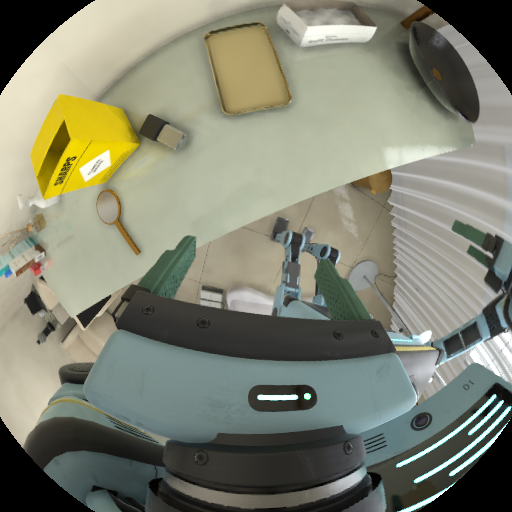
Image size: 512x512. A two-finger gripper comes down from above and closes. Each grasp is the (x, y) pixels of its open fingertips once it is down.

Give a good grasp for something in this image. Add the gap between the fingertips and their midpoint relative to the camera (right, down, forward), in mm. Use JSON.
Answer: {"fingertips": [[158, 148], [175, 120]], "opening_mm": 71, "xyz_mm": [-189, -257, 292]}

